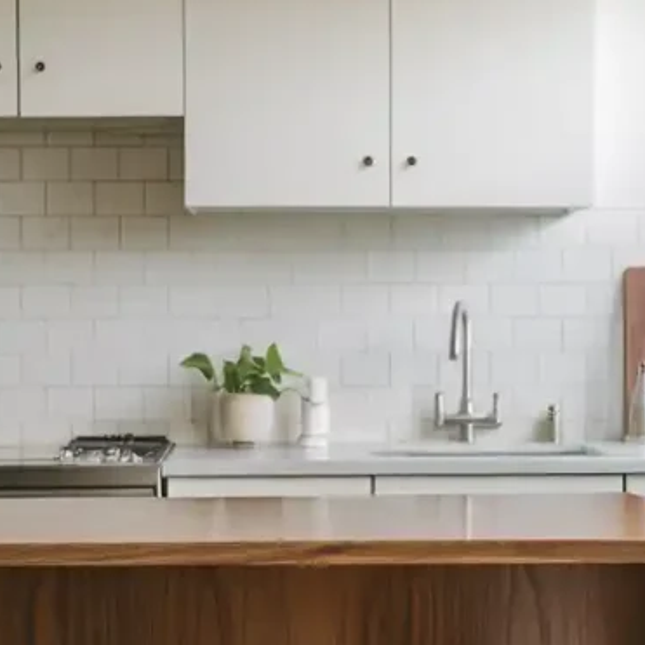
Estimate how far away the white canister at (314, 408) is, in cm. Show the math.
Edge pixels: (317, 376), (314, 449)
Real size ≈ 20.6 cm
Apparent size = √((317 - 314)² + (449 - 376)²) = 73 px
Focal length ≈ 1810 px
Distance from the camera = focal length × real size / apparent size = 1810 × 20.6 / 73 = 510.8 cm
